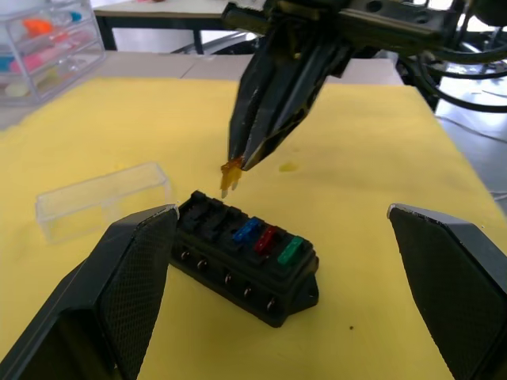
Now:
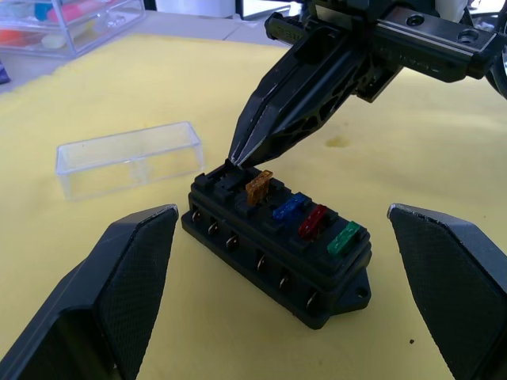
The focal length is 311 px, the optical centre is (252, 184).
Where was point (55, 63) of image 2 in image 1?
[19, 111]
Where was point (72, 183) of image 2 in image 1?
[53, 227]
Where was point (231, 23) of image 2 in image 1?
[188, 59]
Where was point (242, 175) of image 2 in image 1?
[207, 206]
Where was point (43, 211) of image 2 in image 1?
[28, 256]
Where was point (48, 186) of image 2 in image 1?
[30, 232]
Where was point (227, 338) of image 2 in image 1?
[204, 345]
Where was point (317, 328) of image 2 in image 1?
[277, 327]
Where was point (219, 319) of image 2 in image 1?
[196, 330]
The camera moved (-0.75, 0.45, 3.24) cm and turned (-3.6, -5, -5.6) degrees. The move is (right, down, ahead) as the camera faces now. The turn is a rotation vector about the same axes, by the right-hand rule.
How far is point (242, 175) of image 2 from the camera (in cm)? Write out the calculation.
Match in image 1: (207, 206)
Lens distortion: small
With the camera's turn undone = (207, 206) rotated by (3.6, 5, 5.6) degrees = (234, 183)
Parallax in x = 234 - 242 = -8 px, too small to triangulate
Estimated depth: about 16.1 cm
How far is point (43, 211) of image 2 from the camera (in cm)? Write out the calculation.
Match in image 1: (28, 256)
Lens distortion: small
With the camera's turn undone = (28, 256) rotated by (3.6, 5, 5.6) degrees = (64, 213)
Parallax in x = 64 - 43 = 21 px
Pixels from centre = 64 - 252 = -188 px
Depth = (focal length * move right - pixels from centre * move ahead) / parallax = (311 * (-0.75) - (-188) * 3.24) / 21 = (-233.25 - (-609.12)) / 21 = 375.87 / 21 = 17.9 cm
